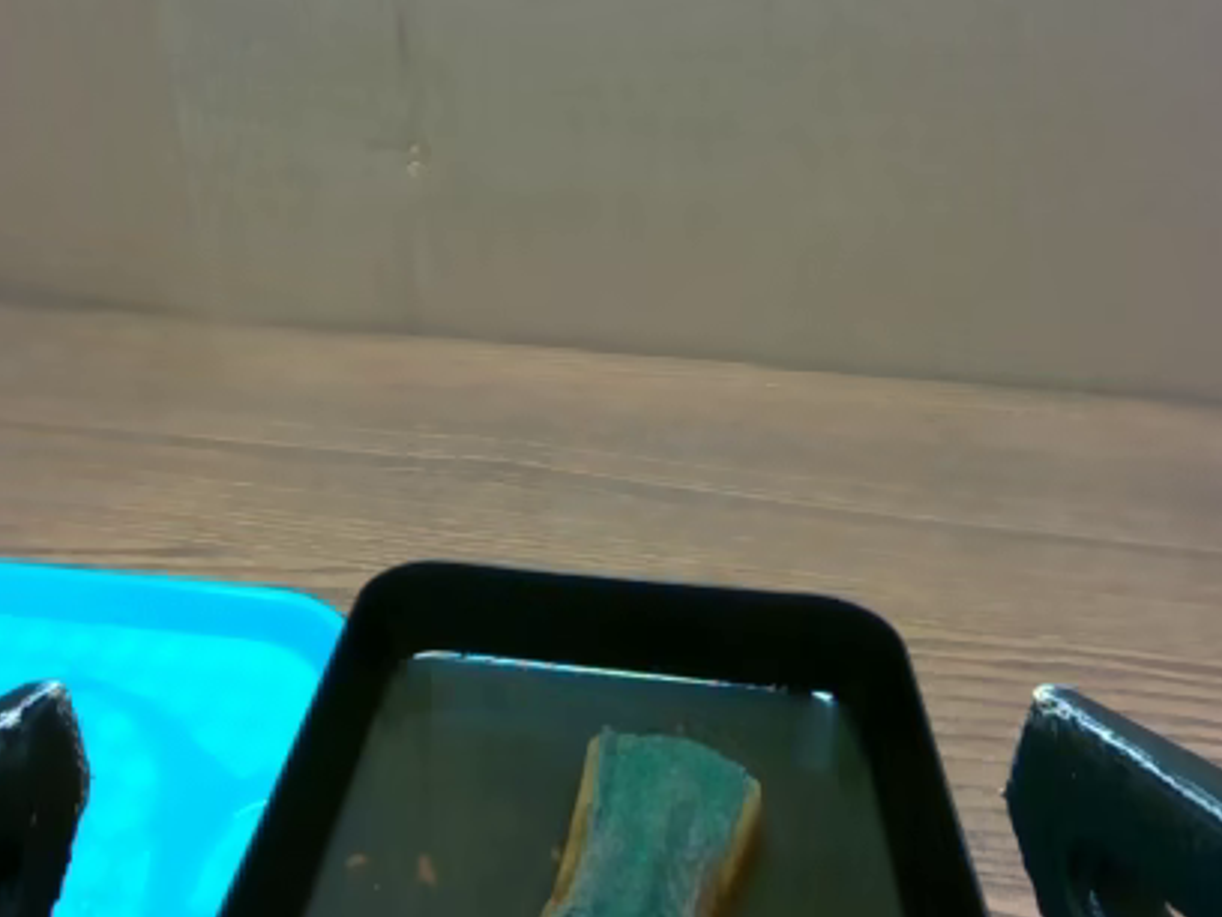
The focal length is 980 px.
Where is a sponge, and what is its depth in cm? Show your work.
Location: (666, 813)
Edges: (574, 819), (741, 867)
Span in the image = sqrt((741 - 574)**2 + (867 - 819)**2) = 174 px
True span ~ 4.6 cm
Distance = focal length * true span / span in the image = 980 * 4.6 / 174 = 25.9 cm
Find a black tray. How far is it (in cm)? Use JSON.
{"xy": [414, 822], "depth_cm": 30.2}
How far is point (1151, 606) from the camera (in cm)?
41.4
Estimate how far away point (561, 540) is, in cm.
44.7
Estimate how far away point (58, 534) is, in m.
0.441
